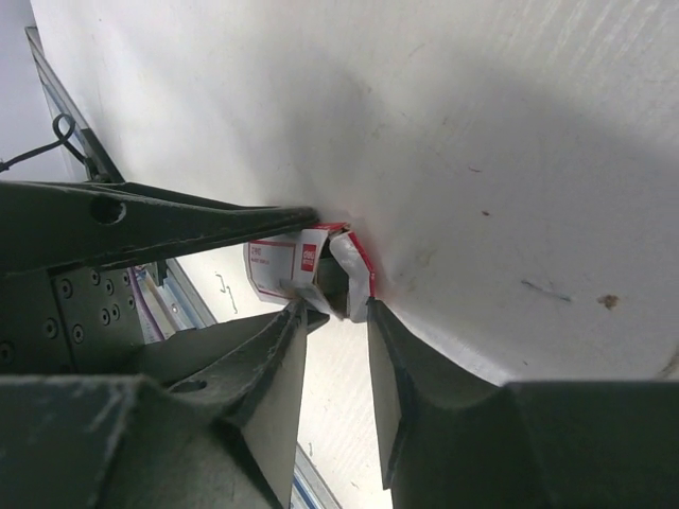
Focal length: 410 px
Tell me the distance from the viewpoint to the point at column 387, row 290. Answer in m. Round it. Roughly 0.15 metres from the viewpoint.
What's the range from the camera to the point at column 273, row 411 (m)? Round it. The point at column 273, row 411 sits about 0.07 metres away.
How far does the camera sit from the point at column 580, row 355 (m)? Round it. It's roughly 0.10 metres from the lens.
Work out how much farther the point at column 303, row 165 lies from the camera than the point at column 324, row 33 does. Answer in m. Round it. That's about 0.03 metres.
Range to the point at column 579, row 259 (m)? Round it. Close to 0.10 metres.
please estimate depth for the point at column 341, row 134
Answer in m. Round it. 0.14 metres, roughly.
